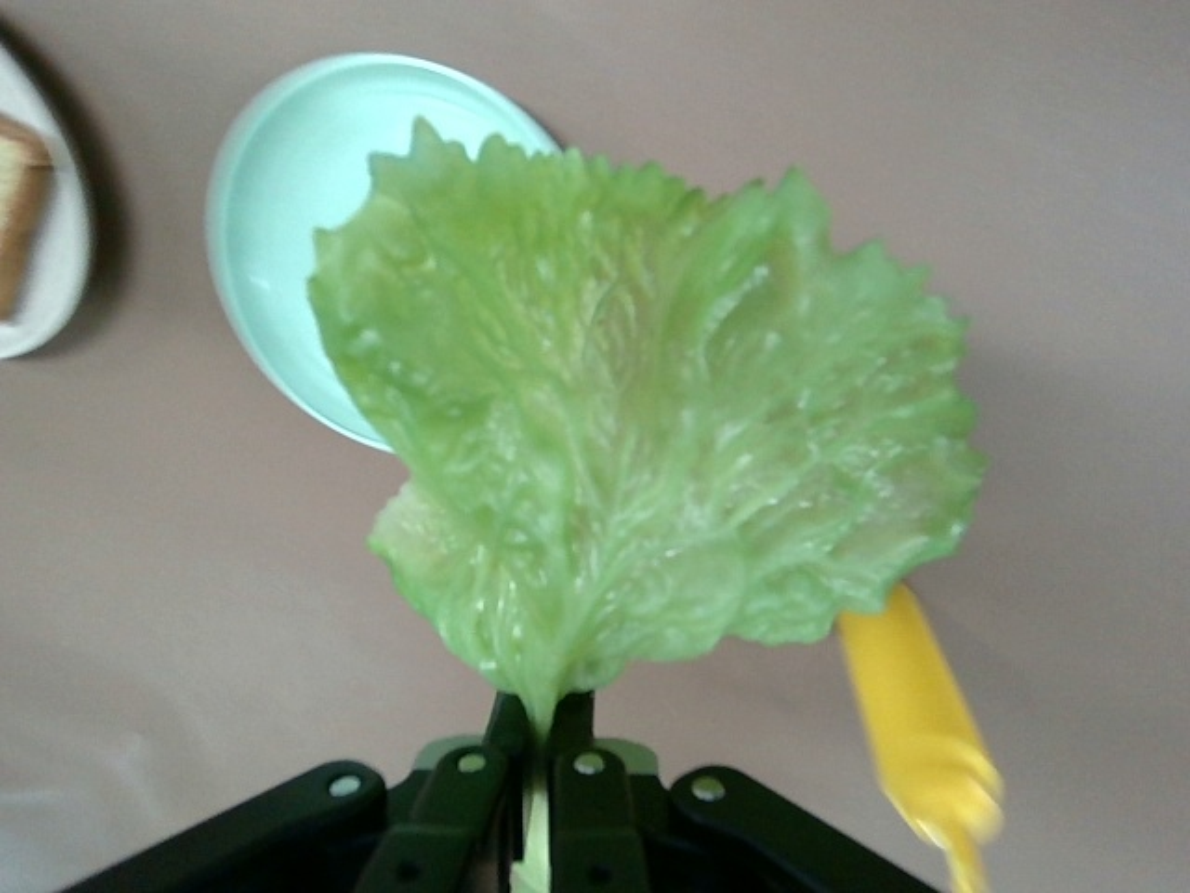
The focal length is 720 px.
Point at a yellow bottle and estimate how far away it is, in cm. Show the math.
Pixel: (936, 771)
Endpoints: (875, 768), (973, 722)
Size in the image = √((973 - 875)² + (768 - 722)²) = 108 px
Actual size ≈ 5.0 cm
Depth = focal length · actual size / size in the image = 720 · 5.0 / 108 = 33.3 cm
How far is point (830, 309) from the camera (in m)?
0.122
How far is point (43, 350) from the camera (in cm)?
43.2
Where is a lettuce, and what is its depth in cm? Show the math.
Pixel: (675, 419)
Endpoints: (392, 447), (947, 312)
Size in the image = √((947 - 392)² + (447 - 312)²) = 571 px
Actual size ≈ 9.9 cm
Depth = focal length · actual size / size in the image = 720 · 9.9 / 571 = 12.5 cm
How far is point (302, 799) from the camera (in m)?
0.106
